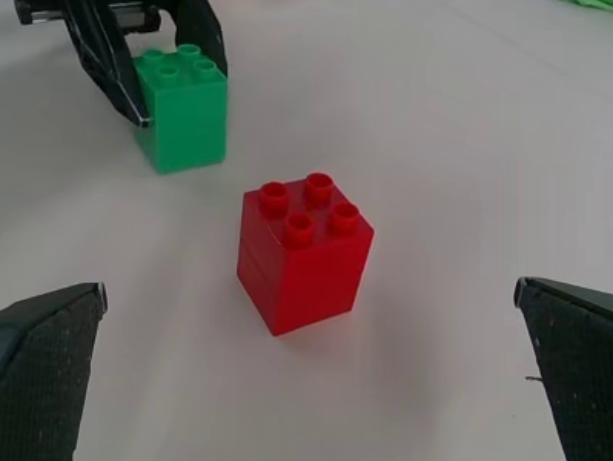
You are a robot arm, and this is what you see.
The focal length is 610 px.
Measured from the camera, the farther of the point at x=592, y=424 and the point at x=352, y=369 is the point at x=352, y=369.
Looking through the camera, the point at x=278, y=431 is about 172 mm away.
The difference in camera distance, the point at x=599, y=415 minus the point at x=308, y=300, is -117 mm.
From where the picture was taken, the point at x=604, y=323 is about 79 mm away.
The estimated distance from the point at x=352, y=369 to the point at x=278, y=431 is 33 mm.
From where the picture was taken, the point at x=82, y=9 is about 253 mm away.
